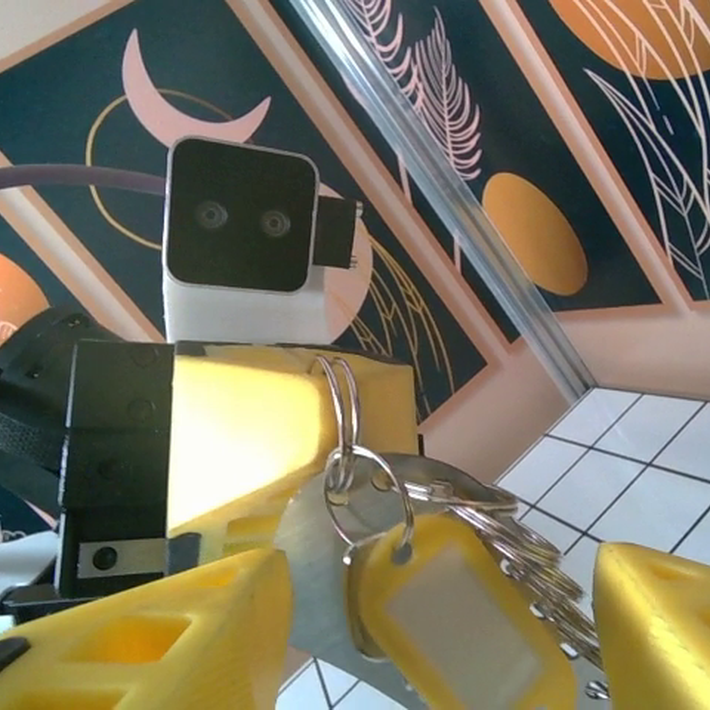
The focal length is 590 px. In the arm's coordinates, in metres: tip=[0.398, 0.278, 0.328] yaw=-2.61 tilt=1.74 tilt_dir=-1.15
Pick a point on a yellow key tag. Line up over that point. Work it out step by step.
Yellow key tag: at (451, 607)
Where the gripper would land: (441, 576)
Offset right in the picture ≈ -0.001 m
Offset up in the picture ≈ -0.002 m
Picture right, in the arm's axes = (cos(yaw), sin(yaw)) = (cos(-2.61), sin(-2.61)) = (-0.862, -0.507)
Picture up, in the arm's axes = (-sin(yaw), cos(yaw)) = (0.507, -0.862)
Move = offset right × picture right + offset up × picture up = -0.001 × (-0.862, -0.507) + (-0.002) × (0.507, -0.862) = (0.000, 0.002) m
New position = tip + move = (0.398, 0.278) + (0.000, 0.002) = (0.398, 0.280) m
Length of the move = √(0.000² + 0.002²) = 0.002 m
Lined up before the move (within 0.02 m)? 0.002 < 0.02, so yes
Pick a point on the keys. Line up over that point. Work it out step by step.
Keys: at (511, 534)
Where the gripper would land: (441, 576)
Offset right in the picture ≈ 0.012 m
Offset up in the picture ≈ 0.006 m
Picture right, in the arm's axes = (cos(yaw), sin(yaw)) = (cos(-2.61), sin(-2.61)) = (-0.862, -0.507)
Picture up, in the arm's axes = (-sin(yaw), cos(yaw)) = (0.507, -0.862)
Move = offset right × picture right + offset up × picture up = 0.012 × (-0.862, -0.507) + 0.006 × (0.507, -0.862) = (-0.007, -0.011) m
New position = tip + move = (0.398, 0.278) + (-0.007, -0.011) = (0.391, 0.267) m
Length of the move = √((-0.007)² + (-0.011)²) = 0.013 m
Lined up before the move (within 0.02 m)? 0.013 < 0.02, so yes
